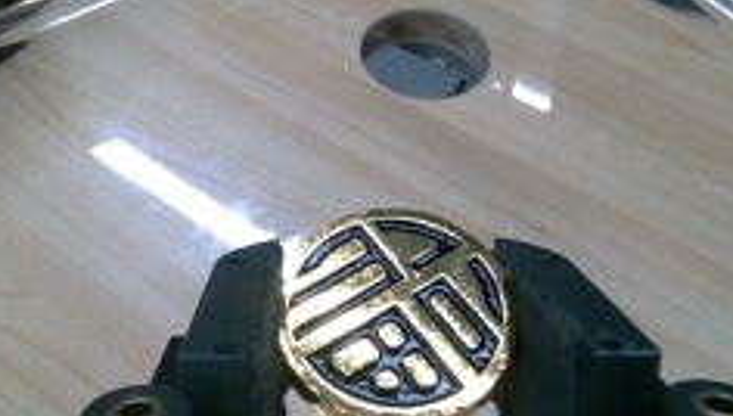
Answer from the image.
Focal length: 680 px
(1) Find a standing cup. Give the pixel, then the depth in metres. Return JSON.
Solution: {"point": null, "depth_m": null}
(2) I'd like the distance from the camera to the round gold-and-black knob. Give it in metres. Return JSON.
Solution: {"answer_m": 0.091}
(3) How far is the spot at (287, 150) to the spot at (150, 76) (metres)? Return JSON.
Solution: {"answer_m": 0.063}
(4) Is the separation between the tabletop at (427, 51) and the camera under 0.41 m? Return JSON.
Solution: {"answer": true}
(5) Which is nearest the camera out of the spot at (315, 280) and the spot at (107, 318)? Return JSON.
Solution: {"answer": "spot at (315, 280)"}
